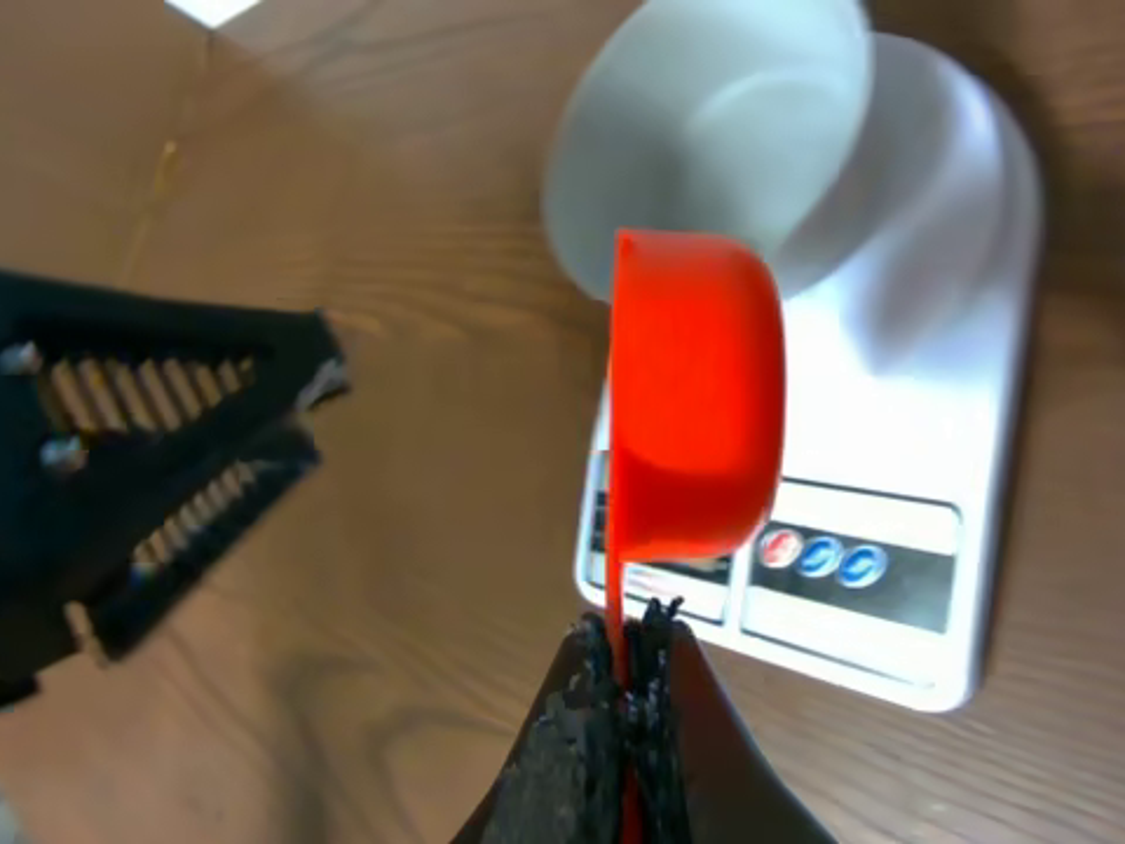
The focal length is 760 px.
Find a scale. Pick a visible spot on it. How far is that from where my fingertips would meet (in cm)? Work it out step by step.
Where the fingertips would meet: pixel (605, 697), depth ≈ 9.5 cm
Scale: pixel (844, 599), depth ≈ 24.1 cm
Forward = object depth - fingertip depth = 24.1 - 9.5 = 14.6 cm
Right of the fingertips ≈ 7.6 cm
Down from the fingertips ≈ 2.3 cm
Straight-line distance = √(forward² + right² + down²) = √(14.6² + 7.6² + 2.3²) = 16.6 cm
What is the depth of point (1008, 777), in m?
0.216
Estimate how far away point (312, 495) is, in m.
0.483
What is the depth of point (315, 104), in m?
0.621
